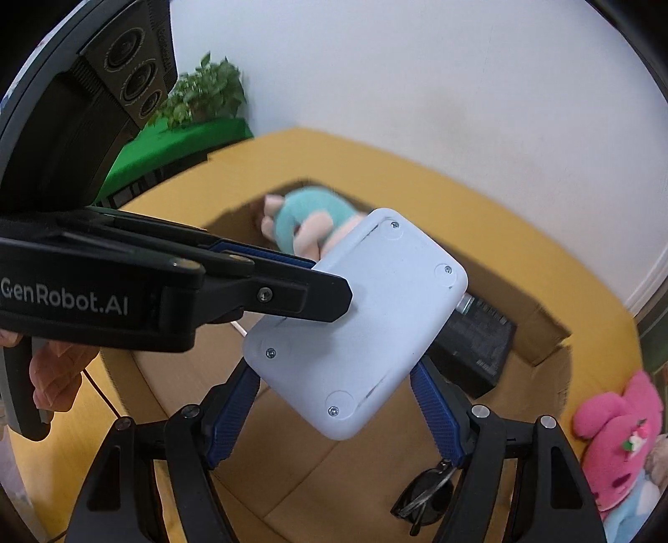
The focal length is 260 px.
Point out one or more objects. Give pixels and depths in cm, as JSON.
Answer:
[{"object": "potted plant", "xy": [203, 92], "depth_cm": 68.8}]

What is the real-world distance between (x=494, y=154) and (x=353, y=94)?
418 mm

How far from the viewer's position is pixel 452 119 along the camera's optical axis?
1.539ft

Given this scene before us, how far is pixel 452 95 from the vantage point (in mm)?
424

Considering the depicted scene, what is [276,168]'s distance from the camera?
559 mm

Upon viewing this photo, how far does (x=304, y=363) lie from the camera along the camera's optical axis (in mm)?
103

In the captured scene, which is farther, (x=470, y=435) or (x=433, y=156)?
(x=433, y=156)

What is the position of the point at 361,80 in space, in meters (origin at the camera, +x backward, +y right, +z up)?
(-0.525, 0.080, 0.564)

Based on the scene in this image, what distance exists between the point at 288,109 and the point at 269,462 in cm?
94.9

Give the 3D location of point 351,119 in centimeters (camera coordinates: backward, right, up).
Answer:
(-62.8, 5.6, 49.0)

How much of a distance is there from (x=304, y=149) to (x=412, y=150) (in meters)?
0.306

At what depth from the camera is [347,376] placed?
0.332 feet

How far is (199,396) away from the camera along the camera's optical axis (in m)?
0.221

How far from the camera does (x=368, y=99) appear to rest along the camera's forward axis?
1.824 feet

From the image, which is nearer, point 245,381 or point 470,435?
point 470,435

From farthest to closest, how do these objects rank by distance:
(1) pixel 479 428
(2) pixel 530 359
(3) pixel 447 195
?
1. (3) pixel 447 195
2. (2) pixel 530 359
3. (1) pixel 479 428

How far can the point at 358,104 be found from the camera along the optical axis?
58.3cm

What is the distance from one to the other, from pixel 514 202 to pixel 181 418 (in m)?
0.720
